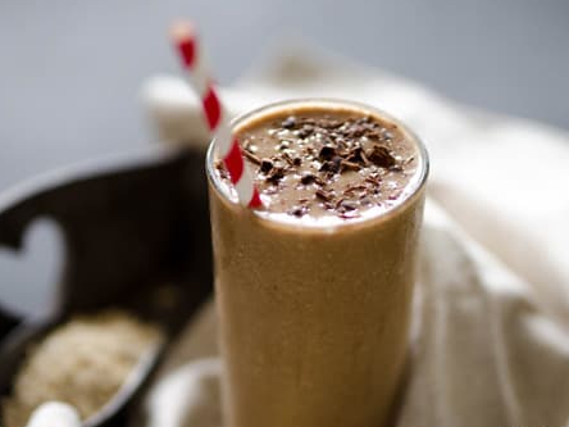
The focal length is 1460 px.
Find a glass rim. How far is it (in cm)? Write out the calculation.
Location: (326, 103)
Opposite edges: (208, 157), (428, 164)
Span in pixels = √((428 − 208)² + (164 − 157)²) = 220 px
True span ≈ 7.1 cm
Depth = focal length × true span / span in pixels = 1460 × 7.1 / 220 = 47.1 cm
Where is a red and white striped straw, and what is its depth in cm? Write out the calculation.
Location: (214, 112)
Opposite edges: (177, 22), (253, 207)
Span in pixels = √((253 − 177)² + (207 − 22)²) = 200 px
True span ≈ 6.1 cm
Depth = focal length × true span / span in pixels = 1460 × 6.1 / 200 = 44.5 cm
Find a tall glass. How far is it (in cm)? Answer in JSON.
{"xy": [314, 343], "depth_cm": 48.9}
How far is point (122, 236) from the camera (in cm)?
64.1
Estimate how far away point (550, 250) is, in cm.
59.7
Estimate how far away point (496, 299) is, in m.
0.56
